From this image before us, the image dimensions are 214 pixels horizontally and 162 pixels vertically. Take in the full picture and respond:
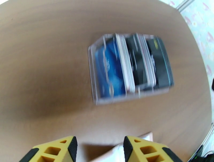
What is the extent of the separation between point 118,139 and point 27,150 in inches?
6.83

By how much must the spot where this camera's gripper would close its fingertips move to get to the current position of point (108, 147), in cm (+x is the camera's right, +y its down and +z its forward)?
(0.9, 6.5, 8.8)

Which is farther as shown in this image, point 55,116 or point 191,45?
point 191,45

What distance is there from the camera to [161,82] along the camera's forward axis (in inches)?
6.12

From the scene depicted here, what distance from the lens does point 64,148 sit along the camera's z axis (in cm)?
6.7

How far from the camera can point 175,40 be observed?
0.926 ft

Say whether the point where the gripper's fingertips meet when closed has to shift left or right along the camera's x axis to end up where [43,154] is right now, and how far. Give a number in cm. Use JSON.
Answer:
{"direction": "left", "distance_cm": 4.1}

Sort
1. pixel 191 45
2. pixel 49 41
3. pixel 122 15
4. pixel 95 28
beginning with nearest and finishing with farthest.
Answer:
pixel 49 41 < pixel 95 28 < pixel 122 15 < pixel 191 45

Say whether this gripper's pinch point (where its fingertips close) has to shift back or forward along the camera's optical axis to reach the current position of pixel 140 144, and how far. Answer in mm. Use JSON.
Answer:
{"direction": "back", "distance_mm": 20}

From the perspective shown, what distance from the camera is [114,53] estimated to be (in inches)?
6.33

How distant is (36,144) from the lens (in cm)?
14.8

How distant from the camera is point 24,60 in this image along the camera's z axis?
6.83 inches

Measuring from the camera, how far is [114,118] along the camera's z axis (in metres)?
0.191

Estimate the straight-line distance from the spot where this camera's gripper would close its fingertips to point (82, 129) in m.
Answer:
0.096

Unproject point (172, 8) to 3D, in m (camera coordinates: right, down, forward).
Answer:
(0.342, -0.366, 0.358)

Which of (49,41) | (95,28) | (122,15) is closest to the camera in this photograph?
(49,41)

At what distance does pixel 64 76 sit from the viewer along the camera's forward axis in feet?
0.611

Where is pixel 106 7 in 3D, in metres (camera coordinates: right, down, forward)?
(0.011, -0.203, 0.245)

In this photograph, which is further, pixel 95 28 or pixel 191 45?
pixel 191 45

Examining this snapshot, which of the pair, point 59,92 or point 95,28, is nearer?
point 59,92

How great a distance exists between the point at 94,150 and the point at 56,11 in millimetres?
310

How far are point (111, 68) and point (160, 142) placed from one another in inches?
7.80

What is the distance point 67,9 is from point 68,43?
10.6cm

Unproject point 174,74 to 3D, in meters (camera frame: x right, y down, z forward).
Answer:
(0.190, -0.026, 0.247)

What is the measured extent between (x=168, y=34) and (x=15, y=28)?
1.418 feet

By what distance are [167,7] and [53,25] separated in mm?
476

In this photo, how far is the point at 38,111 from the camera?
0.535ft
